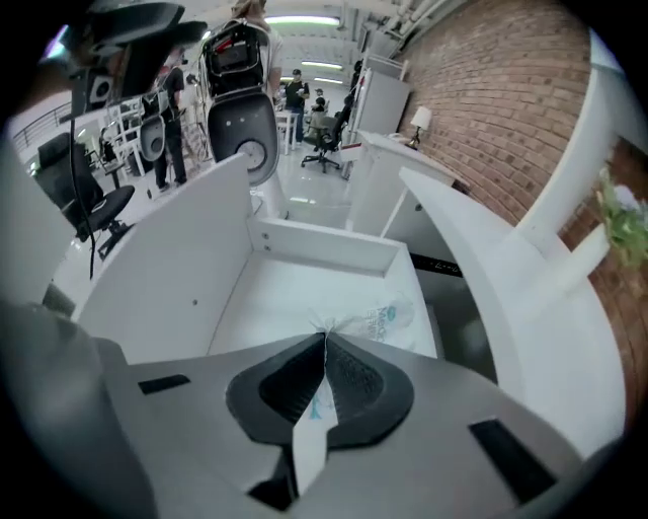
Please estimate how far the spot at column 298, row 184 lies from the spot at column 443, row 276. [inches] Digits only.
76.0
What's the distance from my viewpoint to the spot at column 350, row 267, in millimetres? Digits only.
321
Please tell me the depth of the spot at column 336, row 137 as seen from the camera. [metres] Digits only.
1.943
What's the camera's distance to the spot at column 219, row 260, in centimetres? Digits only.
19.7
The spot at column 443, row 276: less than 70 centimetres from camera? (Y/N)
Y.
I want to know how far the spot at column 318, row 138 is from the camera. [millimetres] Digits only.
2017
